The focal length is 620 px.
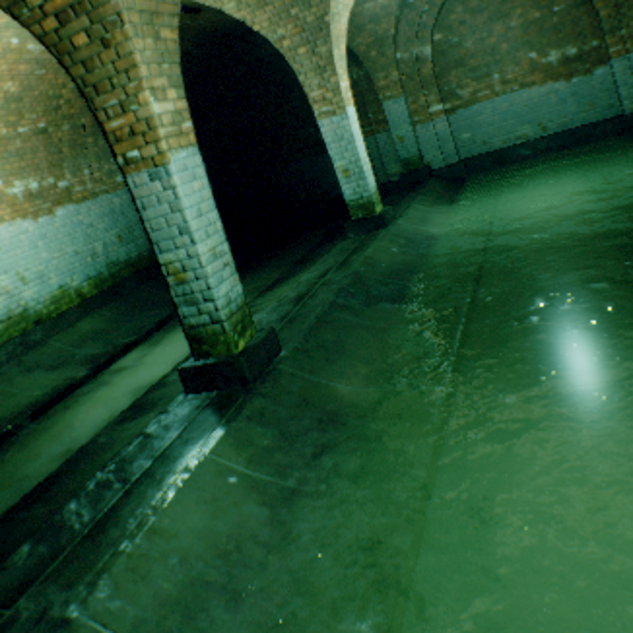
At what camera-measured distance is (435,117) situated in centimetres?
1313

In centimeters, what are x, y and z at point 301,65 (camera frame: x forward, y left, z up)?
(867, 21, 371)

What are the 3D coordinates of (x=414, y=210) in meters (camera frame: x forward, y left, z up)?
(10.27, -1.60, 1.81)

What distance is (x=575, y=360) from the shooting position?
4.77 m

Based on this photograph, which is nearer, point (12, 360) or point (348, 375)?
point (348, 375)

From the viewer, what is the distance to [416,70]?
12708mm

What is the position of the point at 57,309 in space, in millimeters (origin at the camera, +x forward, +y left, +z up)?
(9758, 4171, 155)

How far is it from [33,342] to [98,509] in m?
6.17

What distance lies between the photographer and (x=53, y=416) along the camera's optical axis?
7.28m

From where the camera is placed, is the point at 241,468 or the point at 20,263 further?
the point at 20,263

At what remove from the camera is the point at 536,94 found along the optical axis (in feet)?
41.5

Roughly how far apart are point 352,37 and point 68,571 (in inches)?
460

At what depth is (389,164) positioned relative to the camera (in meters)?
13.7

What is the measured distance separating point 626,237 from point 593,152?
579 centimetres

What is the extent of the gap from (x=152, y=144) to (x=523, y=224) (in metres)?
6.13

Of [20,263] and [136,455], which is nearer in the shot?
[136,455]

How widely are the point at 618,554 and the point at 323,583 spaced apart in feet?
4.30

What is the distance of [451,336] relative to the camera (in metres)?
5.54

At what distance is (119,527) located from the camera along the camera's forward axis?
3492 millimetres

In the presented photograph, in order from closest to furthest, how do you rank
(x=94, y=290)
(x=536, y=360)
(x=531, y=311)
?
(x=536, y=360) < (x=531, y=311) < (x=94, y=290)

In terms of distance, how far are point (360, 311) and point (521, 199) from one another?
5.58m

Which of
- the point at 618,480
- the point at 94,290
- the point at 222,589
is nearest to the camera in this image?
the point at 222,589

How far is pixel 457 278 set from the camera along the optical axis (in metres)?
7.03
